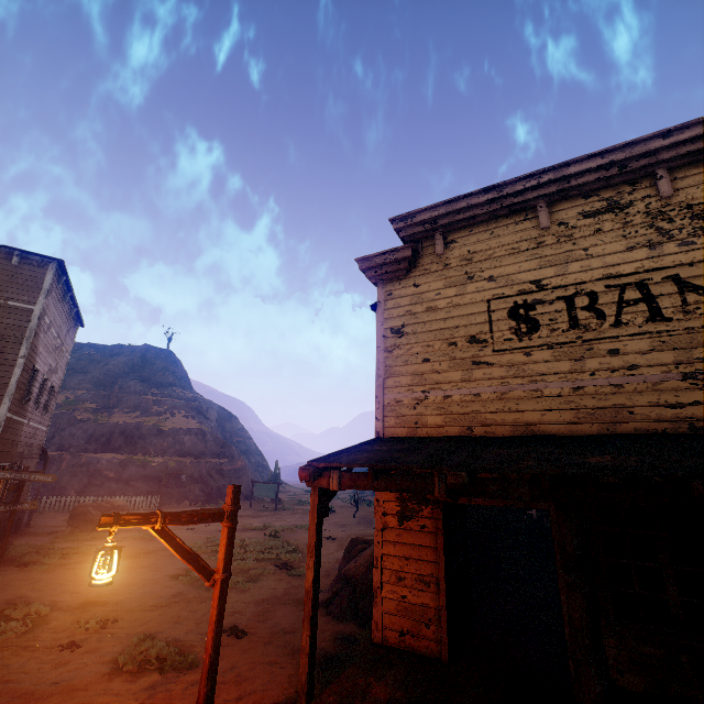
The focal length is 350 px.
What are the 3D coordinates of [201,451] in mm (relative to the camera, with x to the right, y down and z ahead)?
(-15130, 10031, 35469)

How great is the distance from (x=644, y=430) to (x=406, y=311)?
424cm

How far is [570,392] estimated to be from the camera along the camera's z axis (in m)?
5.45

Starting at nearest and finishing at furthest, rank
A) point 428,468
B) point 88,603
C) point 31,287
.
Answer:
point 428,468 < point 88,603 < point 31,287

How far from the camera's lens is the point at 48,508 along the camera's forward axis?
933 inches

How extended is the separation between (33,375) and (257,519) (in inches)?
621

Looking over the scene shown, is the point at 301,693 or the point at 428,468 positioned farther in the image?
the point at 301,693

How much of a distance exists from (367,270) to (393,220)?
1.20m

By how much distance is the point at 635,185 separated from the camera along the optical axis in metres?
5.88

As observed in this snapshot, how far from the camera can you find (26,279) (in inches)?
533

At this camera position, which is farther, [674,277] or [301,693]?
[674,277]

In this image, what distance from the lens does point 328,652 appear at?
738 centimetres

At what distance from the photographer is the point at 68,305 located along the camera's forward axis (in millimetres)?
17516

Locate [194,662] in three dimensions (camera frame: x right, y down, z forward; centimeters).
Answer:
(-304, 598, 677)

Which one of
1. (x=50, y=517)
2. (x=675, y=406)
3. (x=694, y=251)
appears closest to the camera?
(x=675, y=406)

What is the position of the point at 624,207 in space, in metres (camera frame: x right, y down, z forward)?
(4.53, -2.40, 5.85)

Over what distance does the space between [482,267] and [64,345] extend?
832 inches

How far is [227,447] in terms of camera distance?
1505 inches

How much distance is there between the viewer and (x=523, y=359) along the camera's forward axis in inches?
234

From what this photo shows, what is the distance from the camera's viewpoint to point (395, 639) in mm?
5629

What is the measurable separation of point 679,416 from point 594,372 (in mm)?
1103

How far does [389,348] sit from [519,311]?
2488mm
